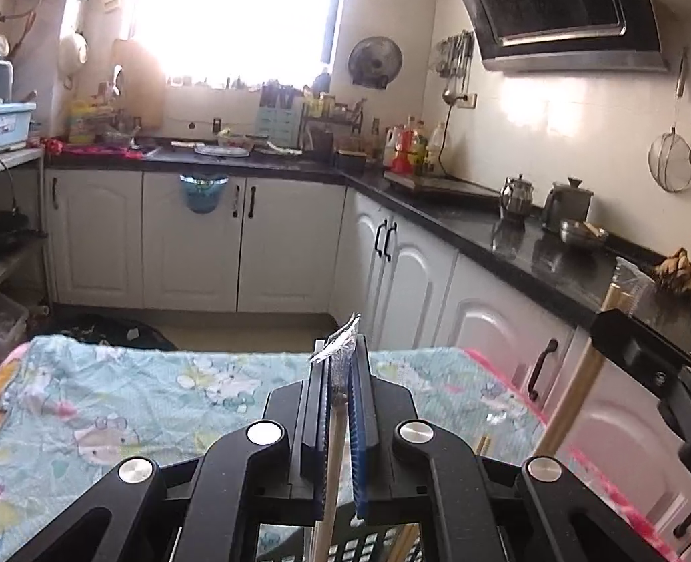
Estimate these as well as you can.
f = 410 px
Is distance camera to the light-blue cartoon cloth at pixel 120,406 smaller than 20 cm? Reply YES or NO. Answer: NO
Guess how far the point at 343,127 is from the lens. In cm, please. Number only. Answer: 199.8
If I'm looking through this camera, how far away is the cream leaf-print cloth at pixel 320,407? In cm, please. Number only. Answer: no cream leaf-print cloth visible
